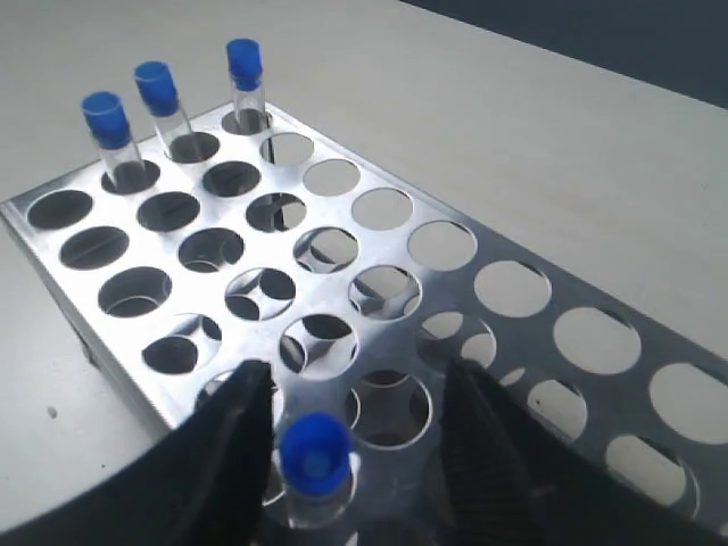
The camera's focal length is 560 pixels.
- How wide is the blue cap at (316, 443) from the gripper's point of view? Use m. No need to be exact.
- I'd put it at 0.01 m.
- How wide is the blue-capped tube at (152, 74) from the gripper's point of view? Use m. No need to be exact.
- I'd put it at 0.01 m.
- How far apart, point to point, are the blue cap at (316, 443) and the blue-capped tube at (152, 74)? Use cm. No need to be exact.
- Just about 14 cm.
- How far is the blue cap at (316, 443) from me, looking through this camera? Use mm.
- It's about 93 mm away.
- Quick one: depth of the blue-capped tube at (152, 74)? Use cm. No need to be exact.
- Close to 19 cm.
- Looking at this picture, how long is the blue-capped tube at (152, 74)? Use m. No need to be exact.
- It measures roughly 0.04 m.
